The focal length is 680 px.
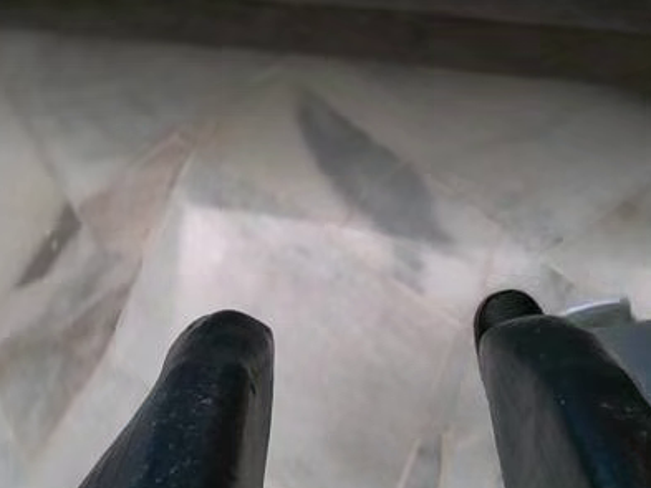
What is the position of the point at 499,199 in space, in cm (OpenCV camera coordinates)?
(17.0, -4.3, 65.8)

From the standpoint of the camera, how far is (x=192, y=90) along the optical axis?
28.35 inches

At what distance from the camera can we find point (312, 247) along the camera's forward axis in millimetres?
666

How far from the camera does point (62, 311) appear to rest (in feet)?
2.208

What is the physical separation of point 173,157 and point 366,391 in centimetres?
31.1

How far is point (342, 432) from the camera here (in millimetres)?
622

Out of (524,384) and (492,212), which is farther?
(492,212)

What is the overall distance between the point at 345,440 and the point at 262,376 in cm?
55.9

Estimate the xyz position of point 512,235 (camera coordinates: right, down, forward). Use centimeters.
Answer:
(18.2, -0.7, 65.0)

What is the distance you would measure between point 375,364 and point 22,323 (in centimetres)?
36.0

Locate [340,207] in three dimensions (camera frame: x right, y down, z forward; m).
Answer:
(0.015, -0.035, 0.670)

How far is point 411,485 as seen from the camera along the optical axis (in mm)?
606

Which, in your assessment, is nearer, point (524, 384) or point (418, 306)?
point (524, 384)

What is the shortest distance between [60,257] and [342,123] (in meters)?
0.319

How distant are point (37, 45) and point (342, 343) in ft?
1.685

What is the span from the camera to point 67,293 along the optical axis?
2.220 ft

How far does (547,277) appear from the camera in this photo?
63.9 cm

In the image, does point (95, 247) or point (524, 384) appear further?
point (95, 247)

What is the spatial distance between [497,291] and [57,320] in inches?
17.26

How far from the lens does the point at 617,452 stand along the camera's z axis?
6.1 cm

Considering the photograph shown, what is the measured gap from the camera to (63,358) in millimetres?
662
